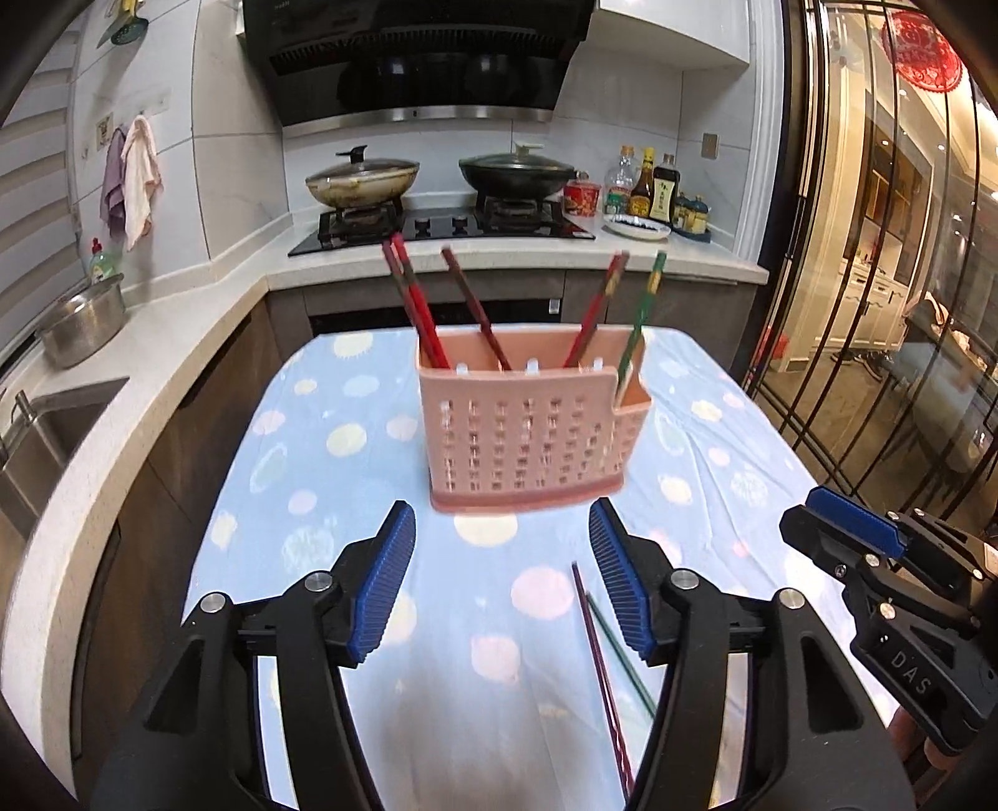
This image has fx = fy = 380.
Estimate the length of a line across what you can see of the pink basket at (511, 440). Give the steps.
Actual span ≈ 15.9 cm
Edge pixels: (531, 328), (538, 508)
Span in the image = √((538 − 531)² + (508 − 328)²) = 180 px
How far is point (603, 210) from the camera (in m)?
1.230
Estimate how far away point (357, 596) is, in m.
0.075
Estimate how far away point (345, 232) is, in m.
0.883
